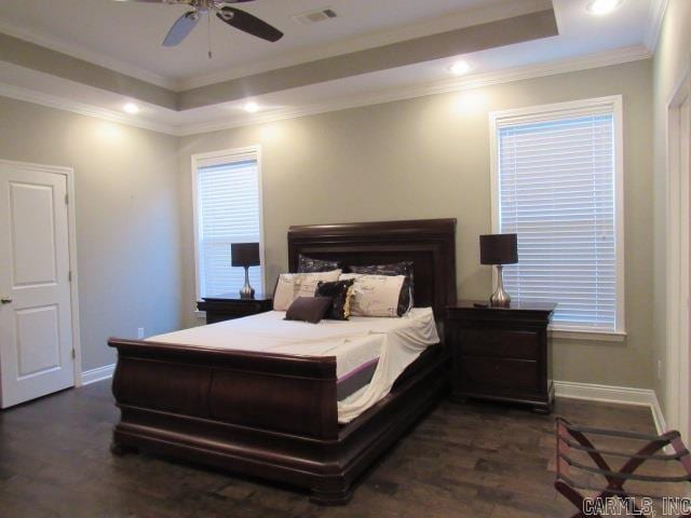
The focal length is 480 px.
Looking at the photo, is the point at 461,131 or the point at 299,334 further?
the point at 461,131

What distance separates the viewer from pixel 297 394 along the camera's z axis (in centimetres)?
259

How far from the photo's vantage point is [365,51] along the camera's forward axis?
13.9 ft

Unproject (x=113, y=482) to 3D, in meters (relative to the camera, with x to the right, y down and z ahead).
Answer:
(-1.34, 1.30, 2.78)

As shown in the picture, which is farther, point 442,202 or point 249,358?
point 442,202

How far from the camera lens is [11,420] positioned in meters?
3.85

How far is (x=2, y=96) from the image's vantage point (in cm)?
413

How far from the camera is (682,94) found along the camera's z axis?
2582 millimetres

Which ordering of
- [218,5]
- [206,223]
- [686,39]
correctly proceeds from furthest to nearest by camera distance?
[206,223] → [218,5] → [686,39]

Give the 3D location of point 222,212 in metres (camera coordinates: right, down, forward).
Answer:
(-1.46, -0.56, 5.73)

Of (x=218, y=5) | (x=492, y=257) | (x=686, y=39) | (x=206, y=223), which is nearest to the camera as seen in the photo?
(x=686, y=39)

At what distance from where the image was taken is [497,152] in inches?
167

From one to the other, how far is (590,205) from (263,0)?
3.02 m

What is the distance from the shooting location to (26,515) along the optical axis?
2.48 meters

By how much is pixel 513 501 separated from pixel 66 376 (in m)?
4.17

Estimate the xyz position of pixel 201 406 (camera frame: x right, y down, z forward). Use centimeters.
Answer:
(-87, 89, 290)

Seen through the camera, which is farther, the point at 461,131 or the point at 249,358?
the point at 461,131

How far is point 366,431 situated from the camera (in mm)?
2816

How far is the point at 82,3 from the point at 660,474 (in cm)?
485

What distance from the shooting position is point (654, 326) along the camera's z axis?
12.0ft

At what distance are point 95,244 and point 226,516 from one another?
3.51 meters

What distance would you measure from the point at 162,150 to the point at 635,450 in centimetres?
544

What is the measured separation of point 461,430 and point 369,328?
96 cm
